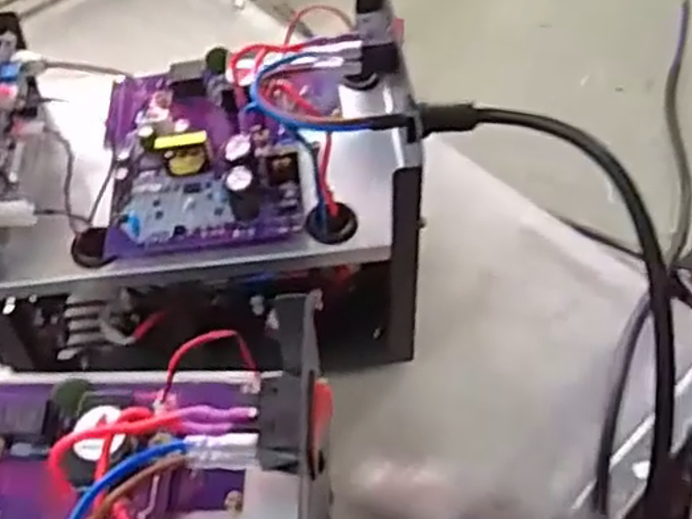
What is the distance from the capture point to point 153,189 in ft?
1.390

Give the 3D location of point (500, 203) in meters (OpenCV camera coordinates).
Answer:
(0.106, -0.041, 0.577)

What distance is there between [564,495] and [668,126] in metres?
0.383

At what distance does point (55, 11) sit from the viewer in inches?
28.48

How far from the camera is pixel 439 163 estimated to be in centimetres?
59.4

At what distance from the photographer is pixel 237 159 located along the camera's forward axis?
0.407 metres

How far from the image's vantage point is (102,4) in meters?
0.735

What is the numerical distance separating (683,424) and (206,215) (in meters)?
0.300

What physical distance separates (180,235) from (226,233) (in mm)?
23

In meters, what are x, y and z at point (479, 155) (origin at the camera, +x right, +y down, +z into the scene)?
(0.109, -0.088, 0.681)

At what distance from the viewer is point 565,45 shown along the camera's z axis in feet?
2.589

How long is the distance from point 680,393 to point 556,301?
0.279ft

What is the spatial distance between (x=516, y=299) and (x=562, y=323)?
0.103 ft

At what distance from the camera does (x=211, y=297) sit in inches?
19.74

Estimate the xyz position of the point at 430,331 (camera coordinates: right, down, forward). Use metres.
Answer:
(0.052, 0.042, 0.536)

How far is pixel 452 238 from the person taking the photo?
0.567 m

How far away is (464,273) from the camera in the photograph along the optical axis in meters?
0.553

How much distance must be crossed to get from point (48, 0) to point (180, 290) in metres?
0.393
